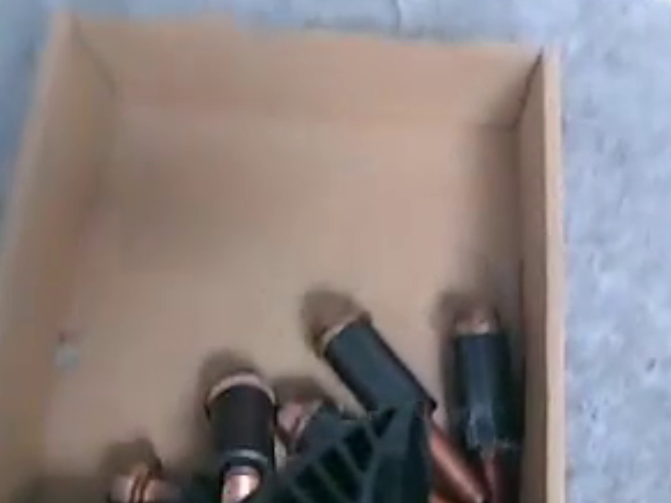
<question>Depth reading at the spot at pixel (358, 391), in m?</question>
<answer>about 0.315 m</answer>
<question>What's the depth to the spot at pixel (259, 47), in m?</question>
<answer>about 0.326 m</answer>
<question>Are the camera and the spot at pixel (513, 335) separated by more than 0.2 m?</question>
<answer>yes</answer>
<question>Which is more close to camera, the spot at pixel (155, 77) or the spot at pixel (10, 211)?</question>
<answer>the spot at pixel (10, 211)</answer>
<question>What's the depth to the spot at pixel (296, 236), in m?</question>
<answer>about 0.351 m</answer>
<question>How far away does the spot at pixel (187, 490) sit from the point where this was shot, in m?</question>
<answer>about 0.310 m</answer>
